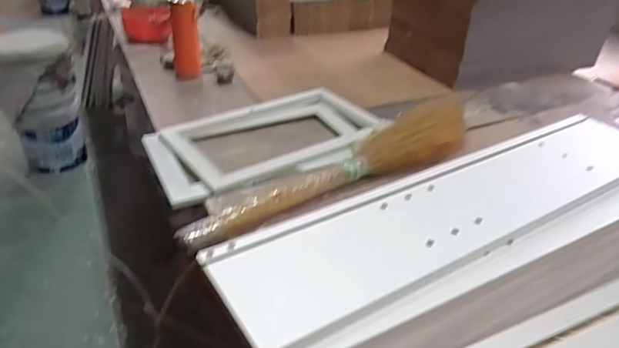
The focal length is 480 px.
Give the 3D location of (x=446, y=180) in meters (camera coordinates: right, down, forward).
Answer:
(0.147, 0.007, 0.517)

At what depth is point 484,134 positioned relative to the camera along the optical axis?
1.103m

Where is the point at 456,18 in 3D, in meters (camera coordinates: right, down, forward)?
(0.373, -0.392, 1.213)

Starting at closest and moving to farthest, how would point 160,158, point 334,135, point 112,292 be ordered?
1. point 160,158
2. point 334,135
3. point 112,292

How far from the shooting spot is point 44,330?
1.549 meters

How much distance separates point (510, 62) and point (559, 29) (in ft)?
0.486

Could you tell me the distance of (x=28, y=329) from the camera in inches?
59.77

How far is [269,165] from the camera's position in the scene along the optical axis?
88.8cm

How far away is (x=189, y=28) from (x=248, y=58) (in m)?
0.218

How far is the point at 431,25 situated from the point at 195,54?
63.5cm

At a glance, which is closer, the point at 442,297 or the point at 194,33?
the point at 442,297

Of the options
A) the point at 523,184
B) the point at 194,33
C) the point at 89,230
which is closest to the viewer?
the point at 523,184

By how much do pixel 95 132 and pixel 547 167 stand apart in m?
2.336

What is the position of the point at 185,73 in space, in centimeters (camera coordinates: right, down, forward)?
(-32.0, -26.0, 124.0)

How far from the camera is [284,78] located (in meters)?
1.332

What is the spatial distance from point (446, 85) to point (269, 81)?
18.68 inches

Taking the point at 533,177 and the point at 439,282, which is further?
the point at 533,177

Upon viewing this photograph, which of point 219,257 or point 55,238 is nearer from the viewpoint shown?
point 219,257

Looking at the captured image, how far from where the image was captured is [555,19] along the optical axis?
1.305 meters

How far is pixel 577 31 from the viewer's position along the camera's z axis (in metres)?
1.311

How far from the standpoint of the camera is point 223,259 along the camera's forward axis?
40.5 centimetres

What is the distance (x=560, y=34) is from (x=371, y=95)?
56.2 cm

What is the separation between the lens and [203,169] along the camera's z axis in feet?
2.787
